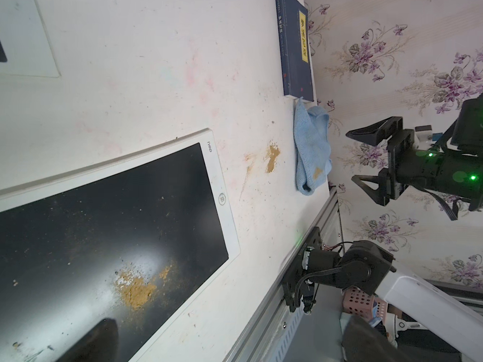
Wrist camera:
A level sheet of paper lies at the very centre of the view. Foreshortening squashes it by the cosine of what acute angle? 55°
